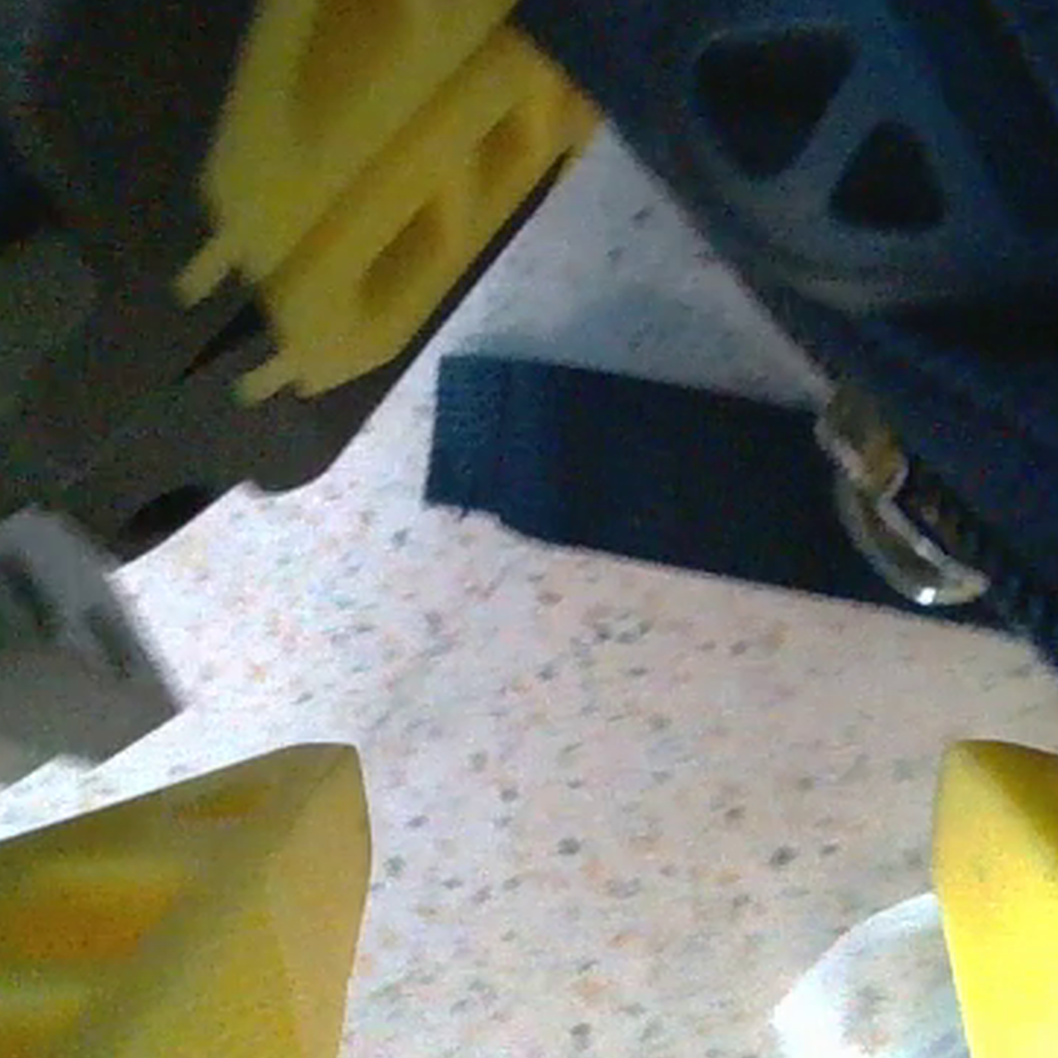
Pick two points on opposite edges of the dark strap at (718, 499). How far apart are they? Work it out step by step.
True size ≈ 2.4 cm
Edges: (704, 570), (738, 398)
Size in pixels = √((738 - 704)² + (570 - 398)²) = 175 px
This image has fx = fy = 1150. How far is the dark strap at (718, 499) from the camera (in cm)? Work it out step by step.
Distance from the camera = focal length · true size / size in pixels = 1150 · 2.4 / 175 = 15.8 cm
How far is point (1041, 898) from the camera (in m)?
0.070
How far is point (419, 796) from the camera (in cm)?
18.5
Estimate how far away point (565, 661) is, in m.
0.172
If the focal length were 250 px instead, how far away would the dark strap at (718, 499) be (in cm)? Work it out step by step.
Distance from the camera = focal length · true size / size in pixels = 250 · 2.4 / 175 = 3.4 cm
